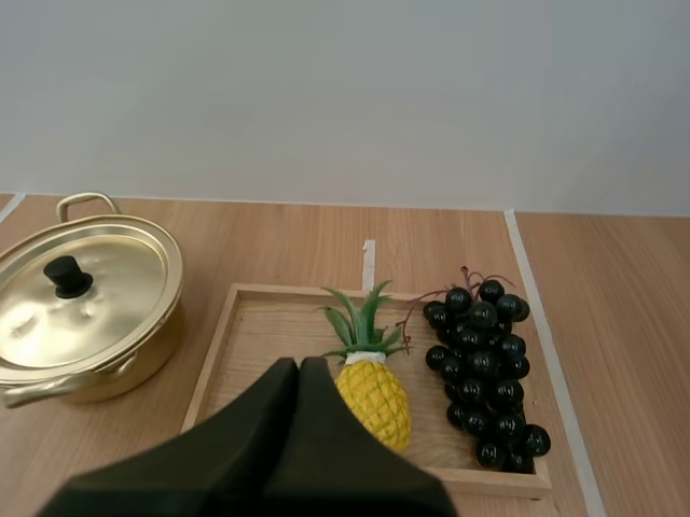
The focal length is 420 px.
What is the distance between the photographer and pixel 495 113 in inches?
16.12

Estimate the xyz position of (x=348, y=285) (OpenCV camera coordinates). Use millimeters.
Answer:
(1, 24, 426)

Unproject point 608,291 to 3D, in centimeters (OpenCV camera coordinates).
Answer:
(26.2, 2.9, 41.5)

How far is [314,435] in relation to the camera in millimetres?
70

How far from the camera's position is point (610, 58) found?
364 millimetres

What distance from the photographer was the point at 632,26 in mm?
345

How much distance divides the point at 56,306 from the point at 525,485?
0.36m

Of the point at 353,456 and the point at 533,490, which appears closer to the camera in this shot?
the point at 353,456

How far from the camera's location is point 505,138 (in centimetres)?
42.9

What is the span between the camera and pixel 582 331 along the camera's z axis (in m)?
0.39

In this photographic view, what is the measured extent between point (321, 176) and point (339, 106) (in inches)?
3.49

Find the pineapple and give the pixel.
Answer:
(372, 399)

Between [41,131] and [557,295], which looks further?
[41,131]

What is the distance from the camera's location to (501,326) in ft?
1.11

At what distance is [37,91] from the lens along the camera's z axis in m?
0.42

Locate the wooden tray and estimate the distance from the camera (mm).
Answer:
[252, 334], 378 mm

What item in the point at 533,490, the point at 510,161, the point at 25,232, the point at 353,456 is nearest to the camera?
the point at 353,456

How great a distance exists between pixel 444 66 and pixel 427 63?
1.6 centimetres

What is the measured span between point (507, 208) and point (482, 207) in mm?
29
